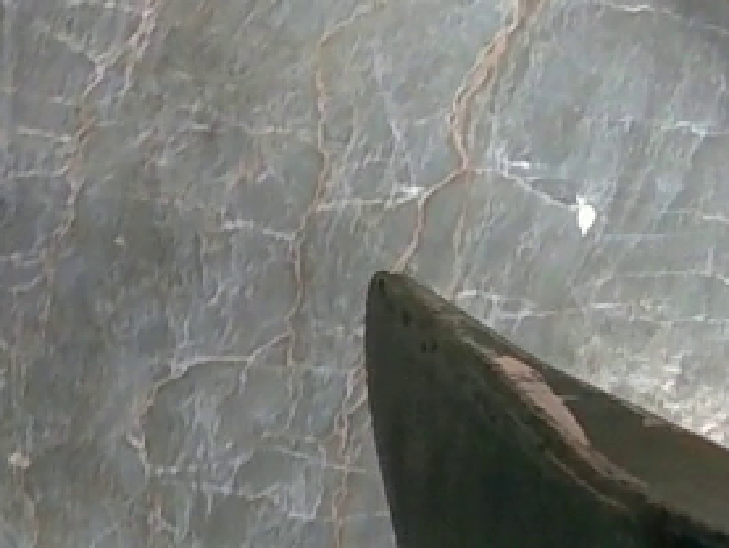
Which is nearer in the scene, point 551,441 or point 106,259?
point 551,441

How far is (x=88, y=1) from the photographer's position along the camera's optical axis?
16.6 centimetres

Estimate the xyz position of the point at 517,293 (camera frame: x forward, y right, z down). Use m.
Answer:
(0.212, 0.025, 0.003)

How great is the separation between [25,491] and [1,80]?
7.3 cm

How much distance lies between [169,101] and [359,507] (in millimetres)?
86

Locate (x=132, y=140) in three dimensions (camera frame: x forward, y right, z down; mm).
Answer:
(177, -37, -21)

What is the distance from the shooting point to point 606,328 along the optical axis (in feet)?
0.726

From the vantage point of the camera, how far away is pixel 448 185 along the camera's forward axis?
0.654ft

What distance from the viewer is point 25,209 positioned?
0.575 feet

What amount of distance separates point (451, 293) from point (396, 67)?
4.3cm

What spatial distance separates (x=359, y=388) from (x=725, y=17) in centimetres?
8.8

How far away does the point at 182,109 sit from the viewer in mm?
178

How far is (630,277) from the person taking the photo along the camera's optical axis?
21.9cm

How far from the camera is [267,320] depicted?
0.197 metres

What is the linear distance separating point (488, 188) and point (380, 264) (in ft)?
0.073

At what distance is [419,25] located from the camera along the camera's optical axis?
0.187 m

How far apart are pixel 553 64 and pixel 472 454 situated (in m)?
0.102

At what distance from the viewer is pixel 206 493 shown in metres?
0.207

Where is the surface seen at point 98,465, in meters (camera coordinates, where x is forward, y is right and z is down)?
(0.197, -0.046, 0.033)
